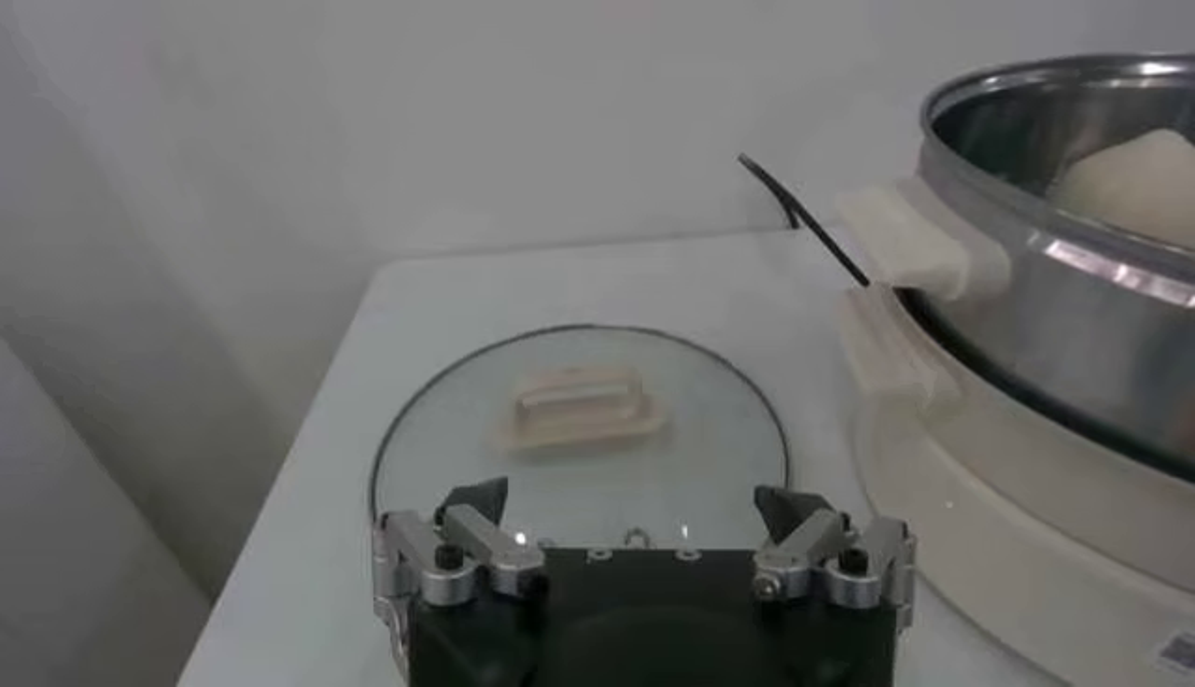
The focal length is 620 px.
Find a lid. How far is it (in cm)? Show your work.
Position in the image: (579, 430)
Endpoints: (388, 431), (786, 440)
Apparent size = sqrt((786 - 388)^2 + (440 - 431)^2) = 398 px
Actual size ≈ 28.1 cm
Distance from the camera = focal length * actual size / apparent size = 620 * 28.1 / 398 = 43.8 cm
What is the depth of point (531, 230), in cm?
64.3
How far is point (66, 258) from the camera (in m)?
0.622
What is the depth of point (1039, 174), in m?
0.361
